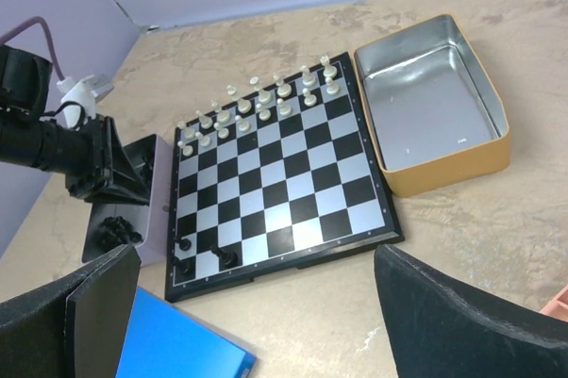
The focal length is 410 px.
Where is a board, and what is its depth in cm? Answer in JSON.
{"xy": [280, 194], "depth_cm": 47.9}
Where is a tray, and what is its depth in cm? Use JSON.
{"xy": [430, 98], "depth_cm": 46.2}
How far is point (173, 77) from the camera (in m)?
0.74
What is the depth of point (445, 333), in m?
0.09
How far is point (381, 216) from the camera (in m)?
0.41
